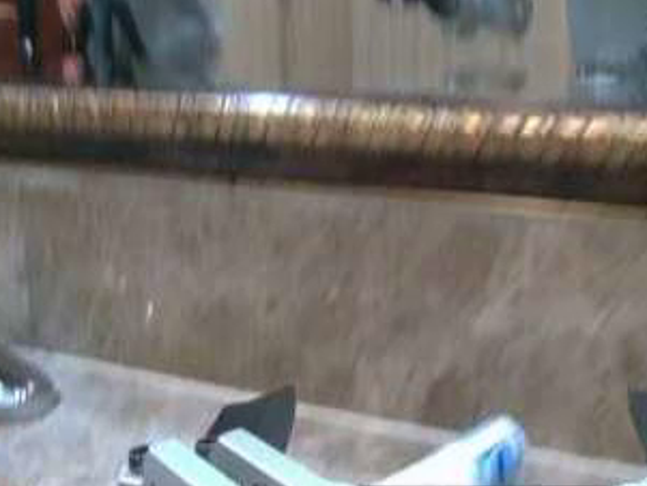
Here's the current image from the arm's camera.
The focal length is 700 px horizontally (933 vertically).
Query: Need depth of the spot at (635, 224) from the camera. Answer in inches.
Result: about 16.2 inches
Query: Which has the lower depth value, the spot at (108, 338) or the tube at pixel (461, 454)?
Result: the tube at pixel (461, 454)
Query: Figure out the depth difference between the spot at (218, 246) and the closer spot at (598, 398)
Answer in inches.
Result: about 4.3 inches
